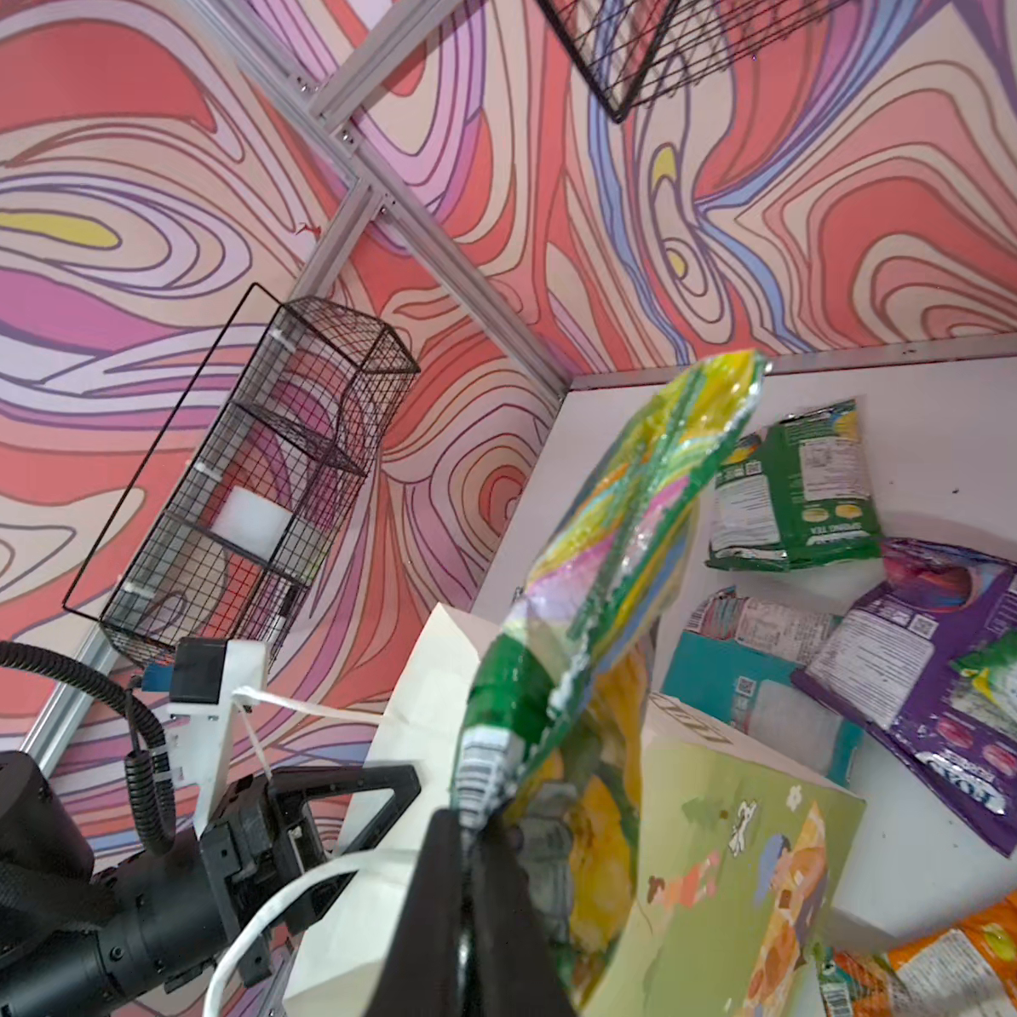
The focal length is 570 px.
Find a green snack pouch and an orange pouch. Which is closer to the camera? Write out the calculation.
Green snack pouch: at (792, 484), depth ~ 50.6 cm
Orange pouch: at (1008, 967), depth ~ 30.0 cm
Compare the depths: 30.0 < 50.6
Answer: orange pouch
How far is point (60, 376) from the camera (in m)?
0.540
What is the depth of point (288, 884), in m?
0.266
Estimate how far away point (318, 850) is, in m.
0.302
